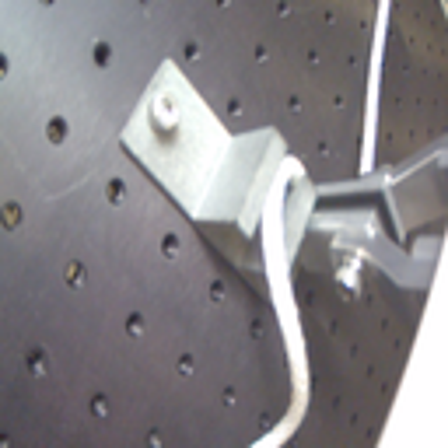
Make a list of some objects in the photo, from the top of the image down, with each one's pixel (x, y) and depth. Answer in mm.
white cable: [379, 40]; 195 mm
metal screw: [166, 113]; 119 mm
silver metal bracket: [218, 180]; 129 mm

